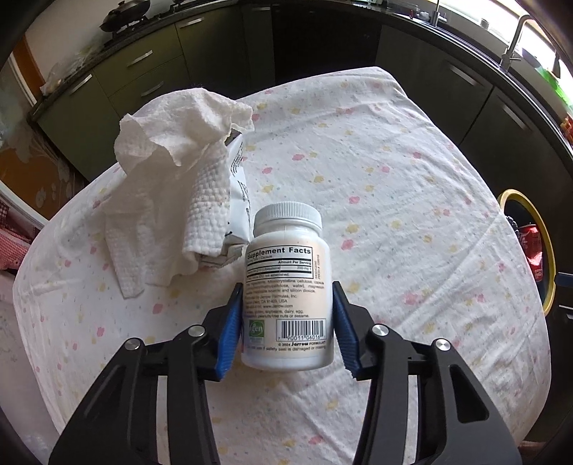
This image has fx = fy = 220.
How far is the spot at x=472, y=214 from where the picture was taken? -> The spot at x=472, y=214 sits about 0.153 m away.
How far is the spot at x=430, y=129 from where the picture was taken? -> The spot at x=430, y=129 sits about 0.199 m away.
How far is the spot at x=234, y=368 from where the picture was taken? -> The spot at x=234, y=368 sits about 0.116 m away.
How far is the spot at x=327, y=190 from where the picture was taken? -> The spot at x=327, y=190 sits about 0.164 m away.
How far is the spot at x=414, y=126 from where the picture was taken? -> The spot at x=414, y=126 sits about 0.199 m away.
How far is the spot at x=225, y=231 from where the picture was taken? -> The spot at x=225, y=231 sits about 0.105 m away.
